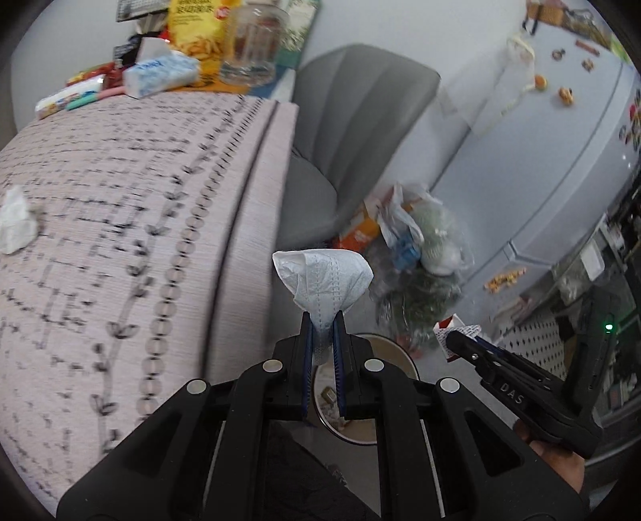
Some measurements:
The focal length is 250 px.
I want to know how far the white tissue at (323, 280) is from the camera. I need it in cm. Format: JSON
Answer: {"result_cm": 12.3}
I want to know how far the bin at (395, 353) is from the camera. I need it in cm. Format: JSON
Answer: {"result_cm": 51.2}
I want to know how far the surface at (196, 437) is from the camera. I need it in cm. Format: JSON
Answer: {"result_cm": 4.5}
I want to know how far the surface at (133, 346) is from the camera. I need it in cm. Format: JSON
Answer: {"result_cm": 10.3}
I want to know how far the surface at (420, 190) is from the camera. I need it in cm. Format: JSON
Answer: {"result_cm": 91.0}
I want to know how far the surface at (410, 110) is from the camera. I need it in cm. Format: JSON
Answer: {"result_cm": 44.7}
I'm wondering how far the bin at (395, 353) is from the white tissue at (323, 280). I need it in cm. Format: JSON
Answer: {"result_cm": 47.2}
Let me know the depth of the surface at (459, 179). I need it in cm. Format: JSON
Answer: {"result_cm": 89.0}
